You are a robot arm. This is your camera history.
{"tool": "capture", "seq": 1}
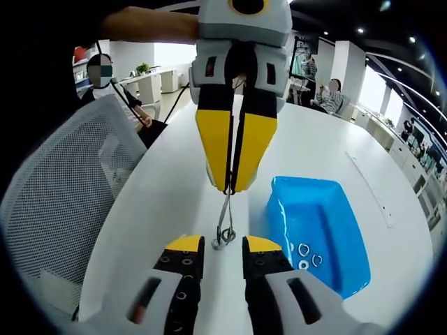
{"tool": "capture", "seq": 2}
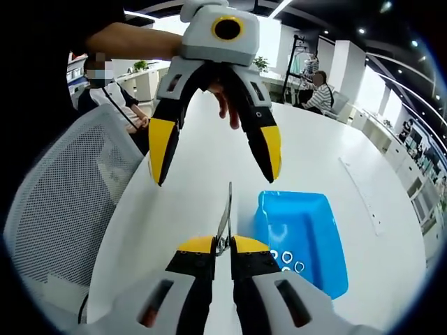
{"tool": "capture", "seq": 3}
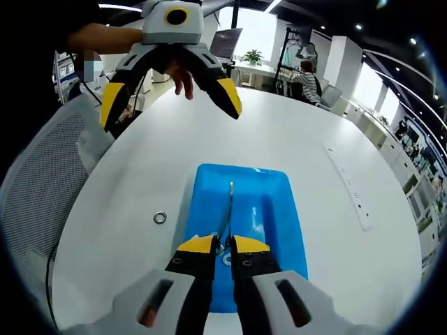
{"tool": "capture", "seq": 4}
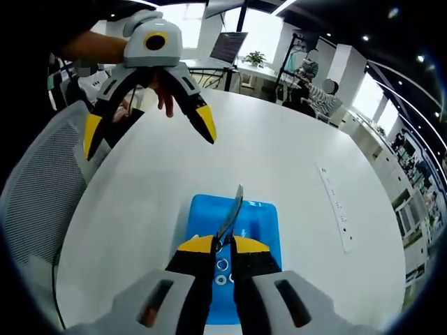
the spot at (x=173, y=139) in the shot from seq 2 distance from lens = 4.1 in
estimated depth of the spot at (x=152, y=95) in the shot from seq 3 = 99.3 in
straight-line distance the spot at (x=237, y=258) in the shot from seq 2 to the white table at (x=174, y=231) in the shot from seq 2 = 6.0 in
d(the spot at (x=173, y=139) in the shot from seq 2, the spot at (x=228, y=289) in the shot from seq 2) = 7.3 in
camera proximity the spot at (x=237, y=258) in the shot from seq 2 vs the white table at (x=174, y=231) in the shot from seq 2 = The spot at (x=237, y=258) in the shot from seq 2
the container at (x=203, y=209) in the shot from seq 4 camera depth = 8.4 in
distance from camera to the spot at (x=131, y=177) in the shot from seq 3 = 8.8 in
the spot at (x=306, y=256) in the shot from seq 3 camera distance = 6.3 in
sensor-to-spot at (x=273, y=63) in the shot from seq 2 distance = 120.8 in
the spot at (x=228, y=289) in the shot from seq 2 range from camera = 5.6 in
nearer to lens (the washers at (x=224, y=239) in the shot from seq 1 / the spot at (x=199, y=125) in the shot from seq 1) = The spot at (x=199, y=125) in the shot from seq 1
